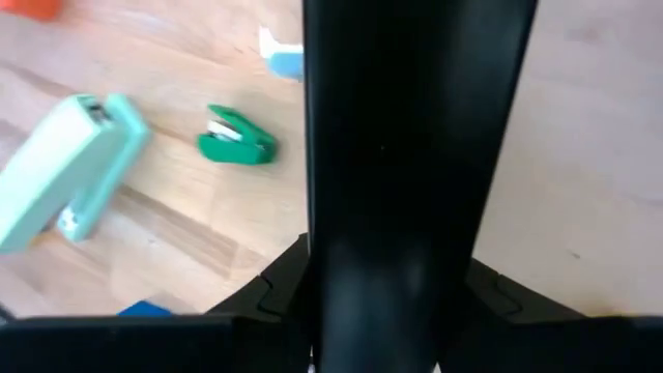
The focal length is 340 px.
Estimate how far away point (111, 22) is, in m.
0.207
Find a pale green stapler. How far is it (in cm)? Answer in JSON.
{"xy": [67, 167], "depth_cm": 18.5}
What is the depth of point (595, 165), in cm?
12.5
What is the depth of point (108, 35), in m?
0.210
